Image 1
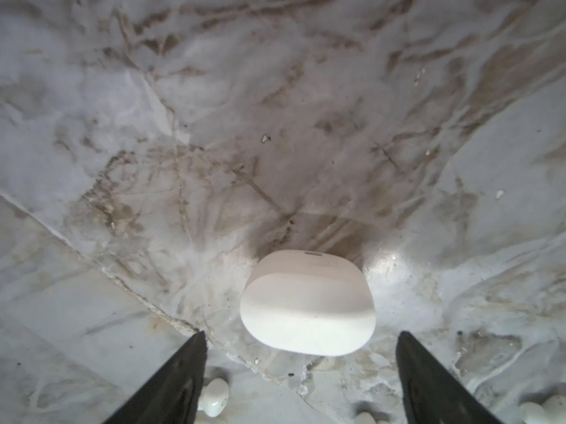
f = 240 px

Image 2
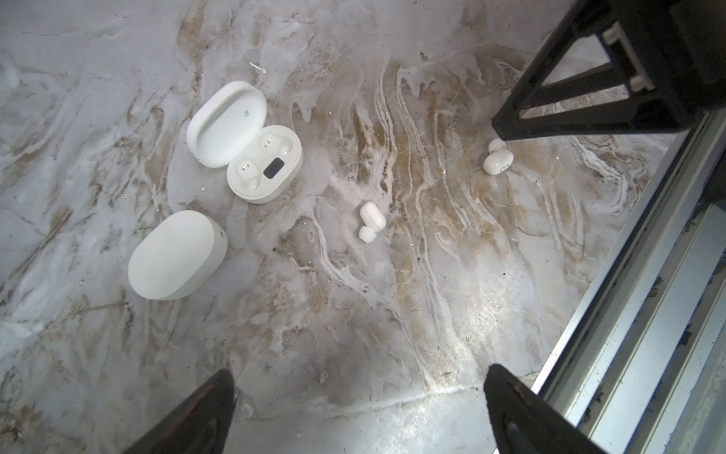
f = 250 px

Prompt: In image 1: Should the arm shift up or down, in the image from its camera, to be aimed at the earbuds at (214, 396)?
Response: Down.

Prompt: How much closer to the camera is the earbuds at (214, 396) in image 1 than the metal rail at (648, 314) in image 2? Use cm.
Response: 3.3 centimetres.

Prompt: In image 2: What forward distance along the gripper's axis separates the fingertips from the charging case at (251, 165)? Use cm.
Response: Around 12.7 centimetres.

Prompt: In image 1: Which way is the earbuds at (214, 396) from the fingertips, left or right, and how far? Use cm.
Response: 5.2 centimetres left.

